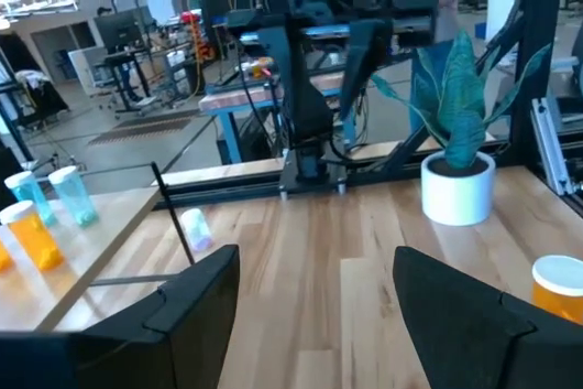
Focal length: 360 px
1. need to line the fingers up with the white cap near (564, 274), which way, left or right?
right
2. How far left/right must the TCP travel to sit in line with the orange vial near (19, 216)?
left: 9.8 inches
3. In the direction the gripper is pointing, how far off is the orange vial near (19, 216)?
7.4 inches
4. How far does the TCP still need to travel forward to reach the level of the white cap near (564, 274)?
6.8 inches
5. Up or down, and how much, to bring the fingers in line with the white cap near (564, 274) in the wrist camera picture?
down: 4.3 inches
